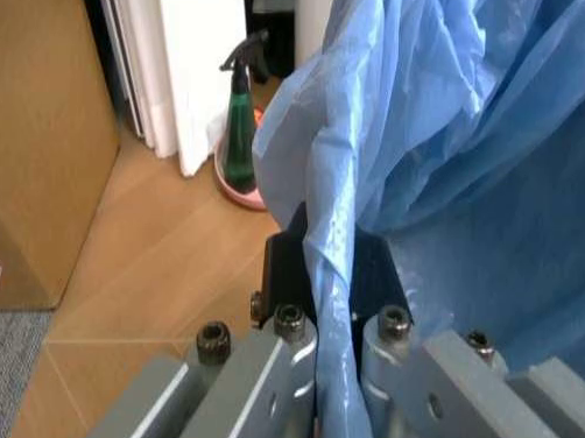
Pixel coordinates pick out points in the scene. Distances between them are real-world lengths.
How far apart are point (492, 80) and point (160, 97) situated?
0.66m

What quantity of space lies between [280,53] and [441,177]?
2.759 feet

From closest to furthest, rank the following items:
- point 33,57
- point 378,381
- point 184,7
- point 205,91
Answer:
point 378,381
point 33,57
point 184,7
point 205,91

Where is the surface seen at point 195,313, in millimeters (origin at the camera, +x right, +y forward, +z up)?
(-158, 612, -116)

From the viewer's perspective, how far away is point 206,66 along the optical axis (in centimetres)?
71.2

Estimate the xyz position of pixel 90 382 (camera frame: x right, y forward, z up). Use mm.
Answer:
(-296, 544, -180)

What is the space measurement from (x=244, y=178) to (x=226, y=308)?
7.99 inches

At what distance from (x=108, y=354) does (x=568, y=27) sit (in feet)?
2.00

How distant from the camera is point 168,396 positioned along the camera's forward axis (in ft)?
0.25

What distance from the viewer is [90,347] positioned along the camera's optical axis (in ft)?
1.88

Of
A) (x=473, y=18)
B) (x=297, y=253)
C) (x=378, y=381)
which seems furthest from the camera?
(x=473, y=18)

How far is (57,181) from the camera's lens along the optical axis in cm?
59.1

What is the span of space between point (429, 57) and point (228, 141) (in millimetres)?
584

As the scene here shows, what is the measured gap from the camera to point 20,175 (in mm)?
511

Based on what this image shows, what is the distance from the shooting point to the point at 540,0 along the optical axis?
156mm

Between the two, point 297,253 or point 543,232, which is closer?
point 297,253

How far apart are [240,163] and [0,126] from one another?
366 millimetres

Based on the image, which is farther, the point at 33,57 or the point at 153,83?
the point at 153,83

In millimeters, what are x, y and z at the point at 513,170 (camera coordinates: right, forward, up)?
(122, 209, 20)

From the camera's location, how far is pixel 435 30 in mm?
142

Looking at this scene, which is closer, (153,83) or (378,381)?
(378,381)

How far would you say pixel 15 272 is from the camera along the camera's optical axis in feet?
1.78

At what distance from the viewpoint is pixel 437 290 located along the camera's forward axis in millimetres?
243
